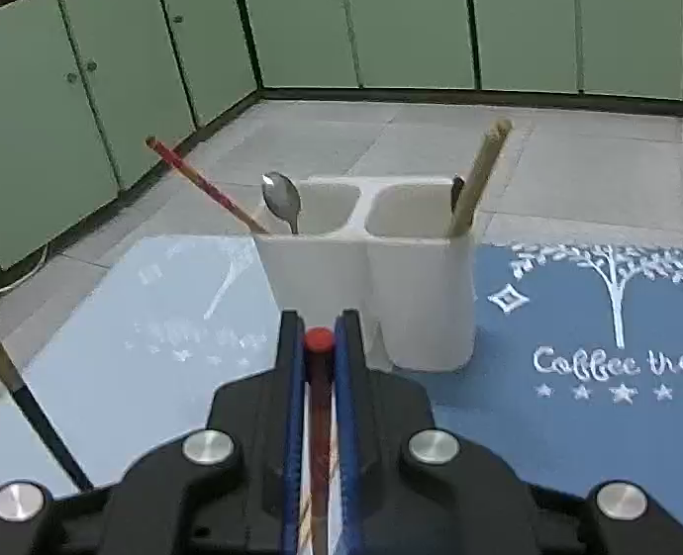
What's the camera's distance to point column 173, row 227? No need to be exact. 170 cm
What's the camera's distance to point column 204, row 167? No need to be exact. 200 cm
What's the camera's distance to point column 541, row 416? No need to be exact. 39 cm
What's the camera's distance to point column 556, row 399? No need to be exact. 39 cm
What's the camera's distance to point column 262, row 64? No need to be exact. 235 cm
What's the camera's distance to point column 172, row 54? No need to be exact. 194 cm
